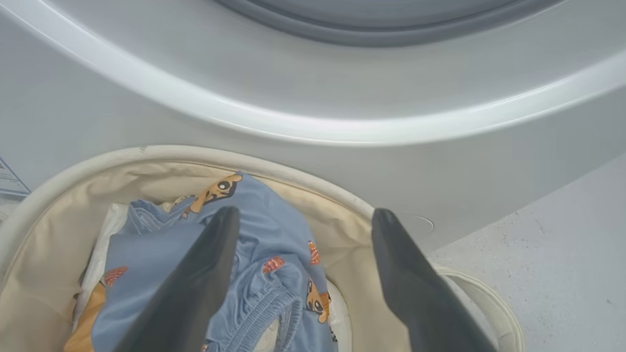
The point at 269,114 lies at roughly 27.5 centimeters from the camera.
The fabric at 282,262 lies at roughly 24.7 centimeters from the camera.
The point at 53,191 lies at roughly 23.2 centimeters from the camera.
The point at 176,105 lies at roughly 24.9 centimeters from the camera.
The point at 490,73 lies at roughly 23.8 centimeters from the camera.
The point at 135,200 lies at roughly 29.7 centimeters from the camera.
